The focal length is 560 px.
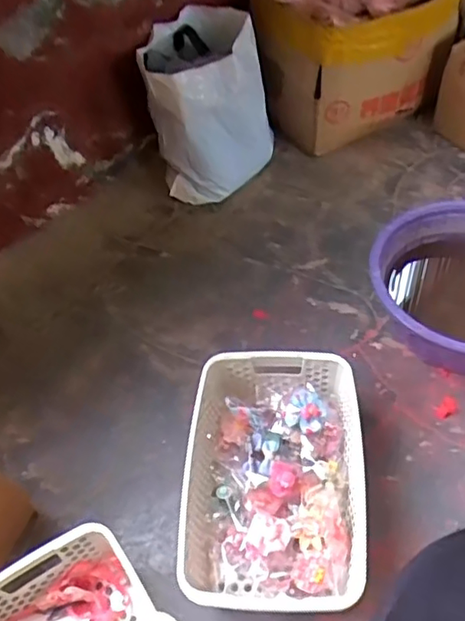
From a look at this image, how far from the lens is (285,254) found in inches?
40.64

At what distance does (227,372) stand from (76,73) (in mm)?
644

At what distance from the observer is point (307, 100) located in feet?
3.718

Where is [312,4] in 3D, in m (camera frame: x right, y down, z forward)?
(0.165, -0.634, 1.155)

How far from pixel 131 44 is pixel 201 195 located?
325 millimetres

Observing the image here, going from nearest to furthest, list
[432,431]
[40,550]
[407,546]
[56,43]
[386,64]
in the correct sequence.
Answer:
[40,550]
[407,546]
[432,431]
[56,43]
[386,64]

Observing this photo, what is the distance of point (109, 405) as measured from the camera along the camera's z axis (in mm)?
849

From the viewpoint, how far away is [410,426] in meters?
0.774

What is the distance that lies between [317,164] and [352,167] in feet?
0.243

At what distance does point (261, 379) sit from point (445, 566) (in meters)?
0.505

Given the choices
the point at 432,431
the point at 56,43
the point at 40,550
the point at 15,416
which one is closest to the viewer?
the point at 40,550

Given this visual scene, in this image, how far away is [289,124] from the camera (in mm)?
1215

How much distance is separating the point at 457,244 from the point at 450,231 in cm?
3.7

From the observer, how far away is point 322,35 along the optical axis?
1.067m

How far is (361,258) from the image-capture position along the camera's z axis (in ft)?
3.280

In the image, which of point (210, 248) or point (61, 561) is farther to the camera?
point (210, 248)

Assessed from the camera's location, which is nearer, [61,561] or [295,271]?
[61,561]

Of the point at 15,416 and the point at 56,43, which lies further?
the point at 56,43

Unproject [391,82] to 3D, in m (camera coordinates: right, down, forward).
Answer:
(0.319, -0.456, 1.114)

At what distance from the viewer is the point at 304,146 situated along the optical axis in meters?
1.260

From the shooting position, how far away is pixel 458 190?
107.3cm

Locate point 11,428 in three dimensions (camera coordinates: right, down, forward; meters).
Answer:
(-0.326, 0.175, 0.845)

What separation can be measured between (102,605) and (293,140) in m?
0.974
